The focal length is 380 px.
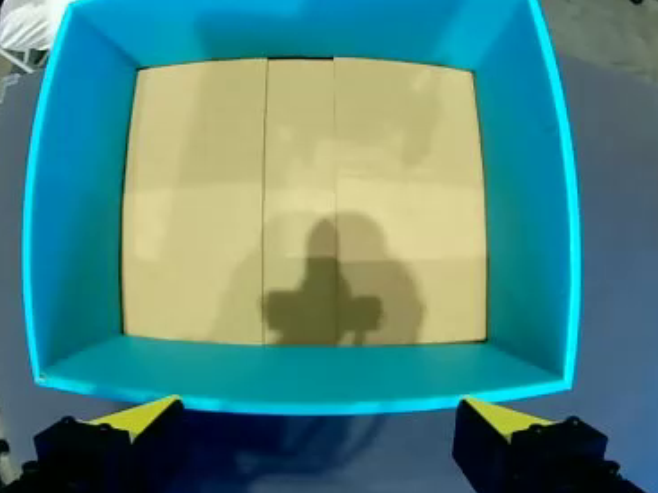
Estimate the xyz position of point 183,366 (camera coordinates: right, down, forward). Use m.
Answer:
(-0.107, 0.088, 0.255)

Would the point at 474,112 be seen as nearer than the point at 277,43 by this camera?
No

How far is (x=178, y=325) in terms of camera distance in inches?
13.14

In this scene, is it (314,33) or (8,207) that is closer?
(314,33)

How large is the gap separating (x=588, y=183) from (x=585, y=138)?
5.4 cm

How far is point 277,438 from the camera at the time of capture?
0.337m

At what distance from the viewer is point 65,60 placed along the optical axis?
0.712 feet

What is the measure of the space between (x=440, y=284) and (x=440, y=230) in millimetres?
50

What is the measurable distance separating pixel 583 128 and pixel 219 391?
45.4 cm

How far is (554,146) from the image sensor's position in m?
0.220

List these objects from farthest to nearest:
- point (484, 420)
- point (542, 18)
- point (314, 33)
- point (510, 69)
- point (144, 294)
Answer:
point (144, 294)
point (314, 33)
point (510, 69)
point (542, 18)
point (484, 420)

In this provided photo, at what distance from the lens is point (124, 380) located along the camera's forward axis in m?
0.211

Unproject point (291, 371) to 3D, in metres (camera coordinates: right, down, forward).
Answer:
(-0.027, 0.090, 0.260)

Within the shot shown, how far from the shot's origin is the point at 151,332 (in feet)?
1.093

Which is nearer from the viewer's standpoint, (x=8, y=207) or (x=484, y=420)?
(x=484, y=420)

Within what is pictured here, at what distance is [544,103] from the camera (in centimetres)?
22.7

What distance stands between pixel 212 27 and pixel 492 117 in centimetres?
26.7

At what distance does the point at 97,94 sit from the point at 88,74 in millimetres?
23

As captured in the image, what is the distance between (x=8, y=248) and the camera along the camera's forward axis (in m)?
0.340

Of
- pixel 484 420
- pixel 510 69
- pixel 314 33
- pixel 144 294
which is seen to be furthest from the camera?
pixel 144 294

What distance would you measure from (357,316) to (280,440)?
0.147 m

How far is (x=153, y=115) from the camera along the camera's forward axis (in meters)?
0.340

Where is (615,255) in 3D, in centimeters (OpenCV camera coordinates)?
(33.7, 0.7, 35.2)
